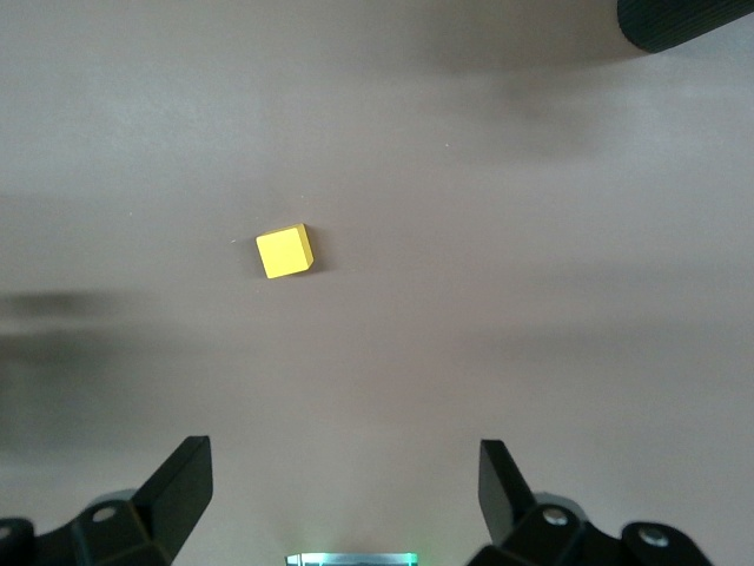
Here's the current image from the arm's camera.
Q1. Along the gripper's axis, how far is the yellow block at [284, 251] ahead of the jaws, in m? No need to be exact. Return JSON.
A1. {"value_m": 0.36}

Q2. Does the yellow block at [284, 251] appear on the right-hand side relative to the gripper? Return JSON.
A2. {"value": false}

